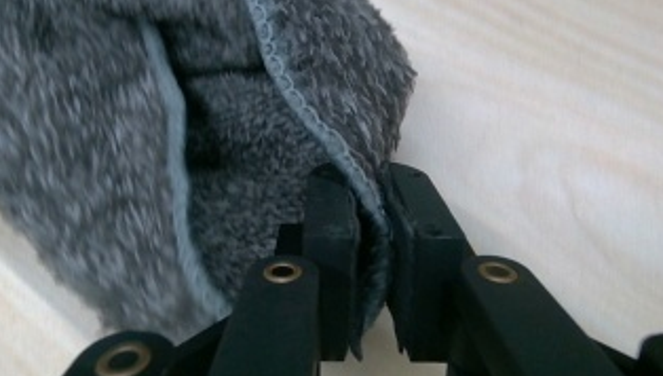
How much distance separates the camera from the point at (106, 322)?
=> 11.4 centimeters
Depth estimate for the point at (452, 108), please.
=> 14.7 centimeters
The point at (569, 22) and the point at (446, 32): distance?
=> 4.2 centimeters
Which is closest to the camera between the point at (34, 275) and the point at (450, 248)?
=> The point at (450, 248)
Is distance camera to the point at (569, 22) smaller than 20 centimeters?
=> Yes
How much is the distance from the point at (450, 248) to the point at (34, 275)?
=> 12.6 centimeters
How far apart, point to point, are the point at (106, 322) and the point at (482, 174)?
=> 11.1 centimeters
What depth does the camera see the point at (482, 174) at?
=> 14.0 centimeters
